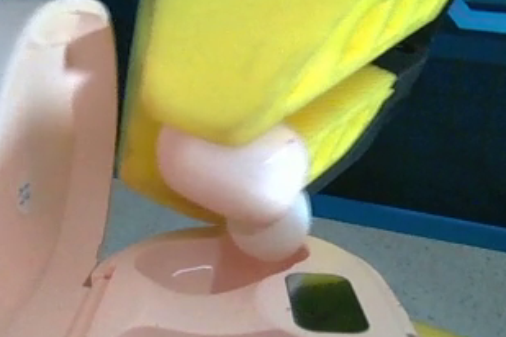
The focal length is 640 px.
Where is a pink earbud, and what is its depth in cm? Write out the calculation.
Pixel: (249, 192)
Edges: (181, 195), (305, 193)
Apparent span = √((305 − 181)² + (195 − 193)²) = 124 px
True span ≈ 1.7 cm
Depth = focal length × true span / apparent span = 640 × 1.7 / 124 = 8.8 cm
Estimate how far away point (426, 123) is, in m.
0.661
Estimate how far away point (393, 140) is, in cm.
67.8
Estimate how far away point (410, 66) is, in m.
0.139
